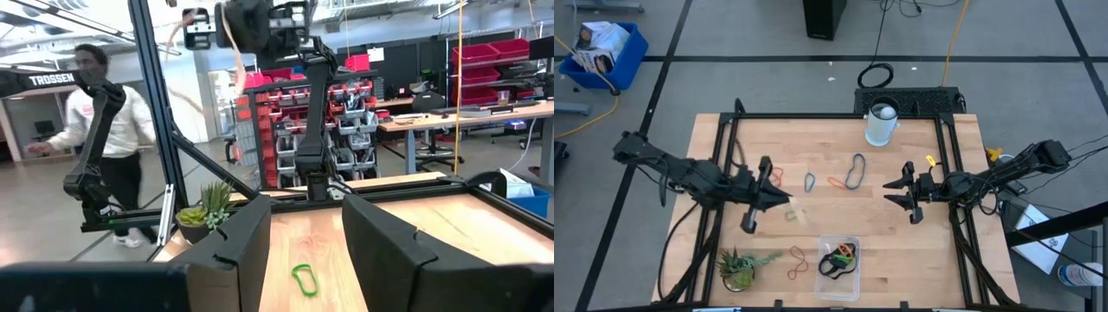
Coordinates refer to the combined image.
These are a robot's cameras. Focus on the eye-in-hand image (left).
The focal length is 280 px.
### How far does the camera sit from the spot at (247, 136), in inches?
It's roughly 104.4 in from the lens.

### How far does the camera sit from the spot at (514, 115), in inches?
It's roughly 79.2 in from the lens.

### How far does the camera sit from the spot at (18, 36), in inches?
It's roughly 161.8 in from the lens.

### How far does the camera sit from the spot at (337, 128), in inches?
It's roughly 85.4 in from the lens.

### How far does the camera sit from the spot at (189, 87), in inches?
It's roughly 189.5 in from the lens.

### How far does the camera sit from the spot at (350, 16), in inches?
It's roughly 173.8 in from the lens.

